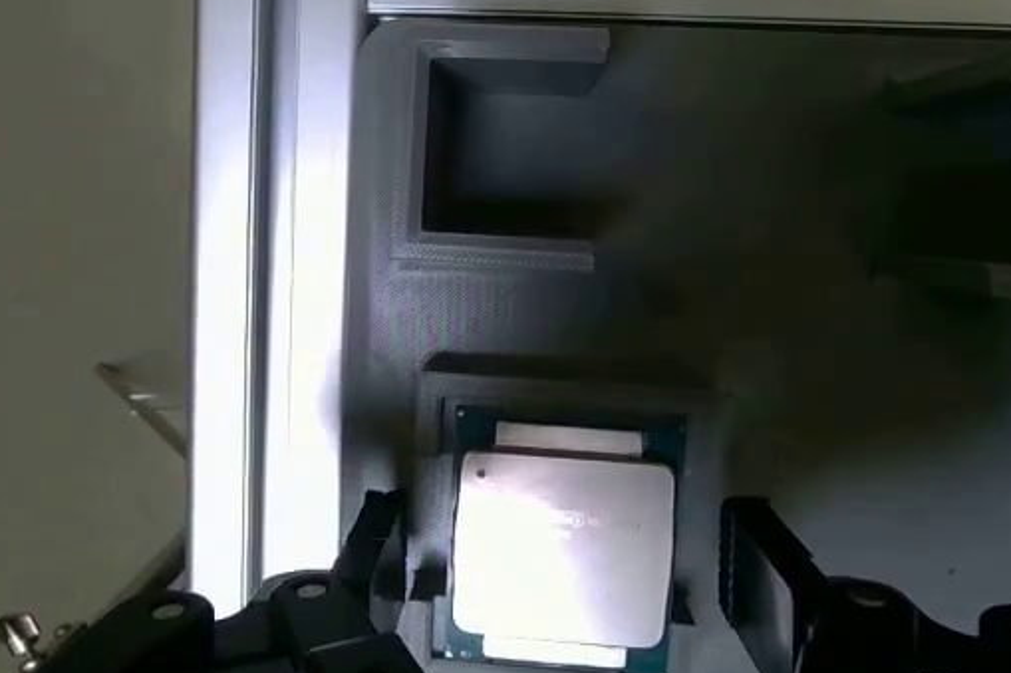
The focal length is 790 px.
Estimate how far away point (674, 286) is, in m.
0.156
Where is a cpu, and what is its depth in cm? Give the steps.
Position in the image: (563, 540)
Opposite edges: (549, 666), (571, 425)
Apparent size = √((571 − 549)² + (666 − 425)²) = 242 px
Physical size ≈ 4.9 cm
Distance = focal length × physical size / apparent size = 790 × 4.9 / 242 = 16.0 cm
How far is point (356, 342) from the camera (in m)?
0.163
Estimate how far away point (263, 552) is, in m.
0.174
